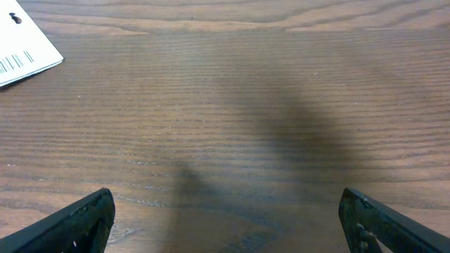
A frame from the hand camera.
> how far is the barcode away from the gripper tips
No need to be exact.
245 millimeters
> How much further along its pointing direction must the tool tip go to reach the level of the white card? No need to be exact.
151 millimeters
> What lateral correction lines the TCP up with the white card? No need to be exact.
185 millimeters to the left
